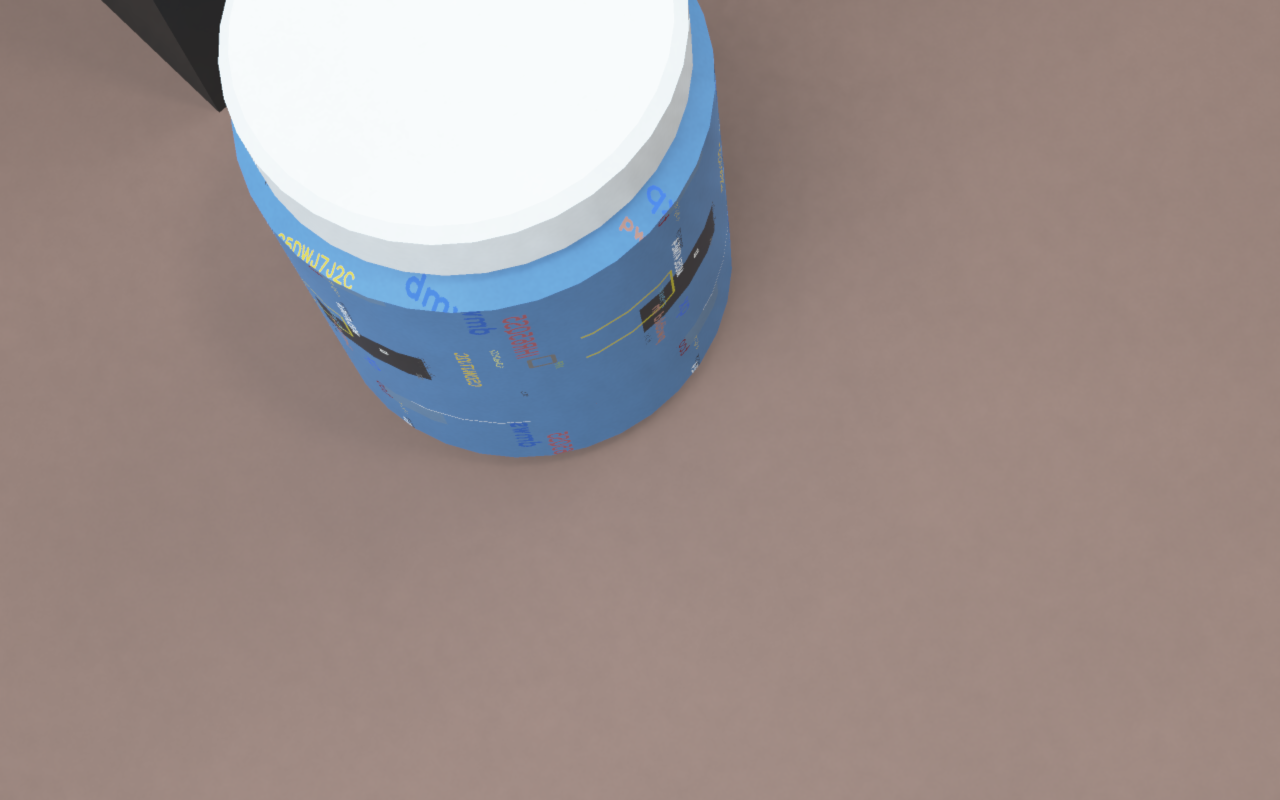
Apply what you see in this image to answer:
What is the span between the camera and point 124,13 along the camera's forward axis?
0.399 m

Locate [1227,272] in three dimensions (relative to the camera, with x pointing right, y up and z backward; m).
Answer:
(0.110, 0.024, -0.371)

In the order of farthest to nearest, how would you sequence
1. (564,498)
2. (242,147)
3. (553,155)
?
(564,498), (242,147), (553,155)

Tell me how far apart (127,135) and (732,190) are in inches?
4.83

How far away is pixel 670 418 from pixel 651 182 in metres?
0.080

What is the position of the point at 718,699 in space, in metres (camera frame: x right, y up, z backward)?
(0.014, -0.053, -0.352)

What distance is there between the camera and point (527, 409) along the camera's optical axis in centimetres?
34.0

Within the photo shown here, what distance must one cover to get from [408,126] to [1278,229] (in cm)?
17.6

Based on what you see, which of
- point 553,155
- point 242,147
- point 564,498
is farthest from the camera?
point 564,498

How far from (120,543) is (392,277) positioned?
0.343 ft

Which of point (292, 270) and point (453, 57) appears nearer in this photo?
point (453, 57)

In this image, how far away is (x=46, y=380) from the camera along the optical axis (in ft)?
1.257

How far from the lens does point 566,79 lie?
28.7 centimetres

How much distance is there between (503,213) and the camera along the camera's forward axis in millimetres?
281

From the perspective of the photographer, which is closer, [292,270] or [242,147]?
[242,147]

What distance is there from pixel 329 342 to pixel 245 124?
96 millimetres

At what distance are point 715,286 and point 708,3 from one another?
0.076m

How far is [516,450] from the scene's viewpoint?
0.360 meters

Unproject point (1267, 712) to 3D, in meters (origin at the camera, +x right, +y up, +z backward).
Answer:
(0.108, -0.054, -0.343)

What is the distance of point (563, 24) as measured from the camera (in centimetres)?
29.0

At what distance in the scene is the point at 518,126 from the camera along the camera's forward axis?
0.936 feet

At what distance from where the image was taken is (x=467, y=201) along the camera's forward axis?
0.925 feet

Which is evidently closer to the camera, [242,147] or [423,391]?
[242,147]
